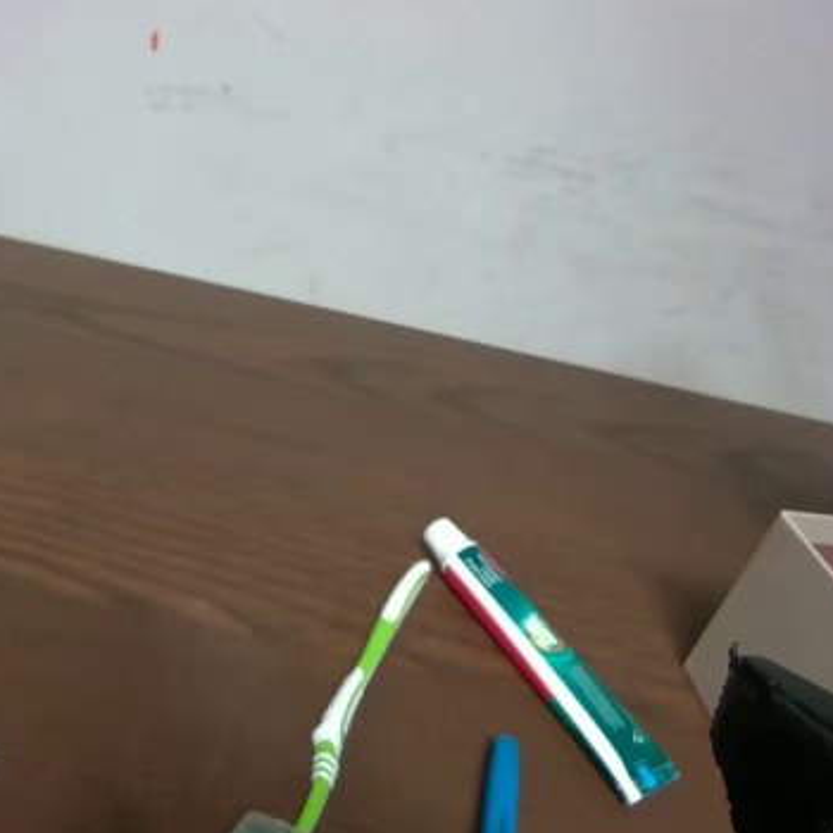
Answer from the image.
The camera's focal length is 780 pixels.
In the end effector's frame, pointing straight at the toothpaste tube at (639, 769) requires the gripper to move down.
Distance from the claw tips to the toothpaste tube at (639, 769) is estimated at 0.245 metres.
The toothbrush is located 0.197 metres from the end effector's fingertips.
